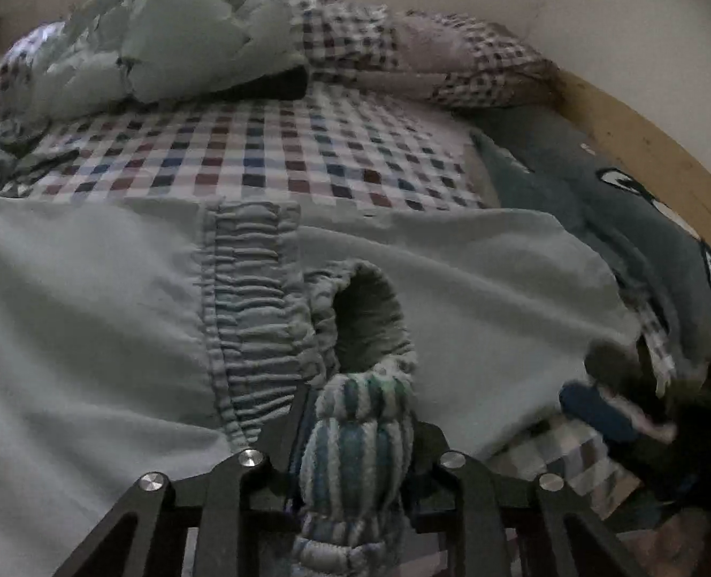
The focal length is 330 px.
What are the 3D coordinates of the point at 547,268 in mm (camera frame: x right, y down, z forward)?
(203, -24, 310)

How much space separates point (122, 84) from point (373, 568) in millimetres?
602

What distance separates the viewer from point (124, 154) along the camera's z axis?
0.318m

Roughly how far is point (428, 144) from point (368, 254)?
1.394 feet

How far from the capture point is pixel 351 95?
26.59 inches

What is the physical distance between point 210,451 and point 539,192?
567mm

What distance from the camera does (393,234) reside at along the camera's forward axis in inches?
12.17

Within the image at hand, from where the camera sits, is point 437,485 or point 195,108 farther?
point 195,108

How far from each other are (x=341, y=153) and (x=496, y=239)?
240mm

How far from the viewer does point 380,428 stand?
7.6 cm

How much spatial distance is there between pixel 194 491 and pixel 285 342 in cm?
8.1

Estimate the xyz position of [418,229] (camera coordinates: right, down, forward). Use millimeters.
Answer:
(61, -58, 317)

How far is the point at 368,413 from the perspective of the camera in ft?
0.246

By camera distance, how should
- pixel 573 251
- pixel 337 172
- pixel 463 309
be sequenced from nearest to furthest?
pixel 463 309, pixel 573 251, pixel 337 172

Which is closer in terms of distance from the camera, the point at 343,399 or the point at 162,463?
the point at 343,399

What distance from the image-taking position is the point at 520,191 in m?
0.436

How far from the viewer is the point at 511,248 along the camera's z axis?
0.324 metres

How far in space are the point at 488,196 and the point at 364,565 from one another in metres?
0.517

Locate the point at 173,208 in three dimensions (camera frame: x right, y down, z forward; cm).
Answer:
(-11.5, -5.3, 18.3)

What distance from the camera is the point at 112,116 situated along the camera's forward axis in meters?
0.380

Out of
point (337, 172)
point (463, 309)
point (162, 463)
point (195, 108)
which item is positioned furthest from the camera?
point (195, 108)

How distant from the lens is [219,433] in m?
0.128

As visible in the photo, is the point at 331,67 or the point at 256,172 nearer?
the point at 256,172
